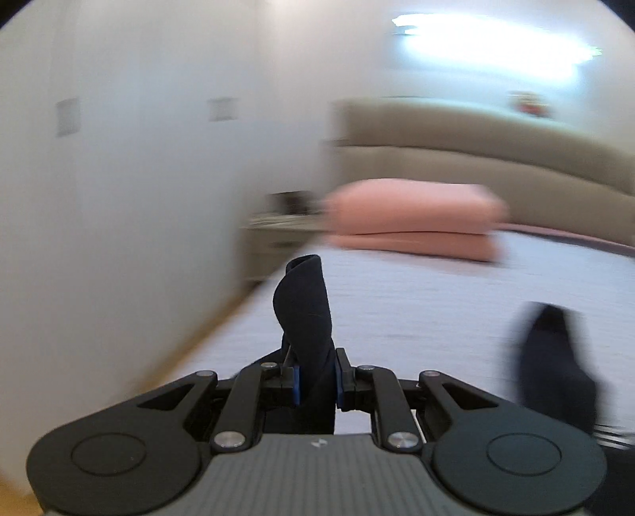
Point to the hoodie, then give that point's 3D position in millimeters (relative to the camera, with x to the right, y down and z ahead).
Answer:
(556, 357), at (419, 138, 390)

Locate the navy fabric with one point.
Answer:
[306,310]

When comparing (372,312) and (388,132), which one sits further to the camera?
(388,132)

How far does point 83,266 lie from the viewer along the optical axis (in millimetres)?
784

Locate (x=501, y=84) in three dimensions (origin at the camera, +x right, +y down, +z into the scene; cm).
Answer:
(104.6, -112.5, 119.0)

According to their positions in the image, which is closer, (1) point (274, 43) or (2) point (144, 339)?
(2) point (144, 339)

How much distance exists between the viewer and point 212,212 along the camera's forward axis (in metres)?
1.420

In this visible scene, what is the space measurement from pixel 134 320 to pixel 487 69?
2213mm

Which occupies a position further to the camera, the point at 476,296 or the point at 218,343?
the point at 476,296

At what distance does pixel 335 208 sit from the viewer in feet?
3.465

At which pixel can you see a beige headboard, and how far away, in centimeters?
(476, 151), 126.1 centimeters

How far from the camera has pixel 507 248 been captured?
3.337ft

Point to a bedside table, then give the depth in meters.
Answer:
(278, 234), 1.642 meters

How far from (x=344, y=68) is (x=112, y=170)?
143.3cm

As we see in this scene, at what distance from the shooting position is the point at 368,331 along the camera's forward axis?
0.581m

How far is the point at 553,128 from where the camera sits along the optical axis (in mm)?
1048

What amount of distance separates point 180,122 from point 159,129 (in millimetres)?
133

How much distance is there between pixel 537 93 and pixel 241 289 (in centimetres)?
215.7

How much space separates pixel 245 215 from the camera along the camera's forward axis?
1.678 metres

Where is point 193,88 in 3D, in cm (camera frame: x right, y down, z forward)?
(-59.6, -90.2, 109.3)

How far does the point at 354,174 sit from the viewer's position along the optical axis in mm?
1532
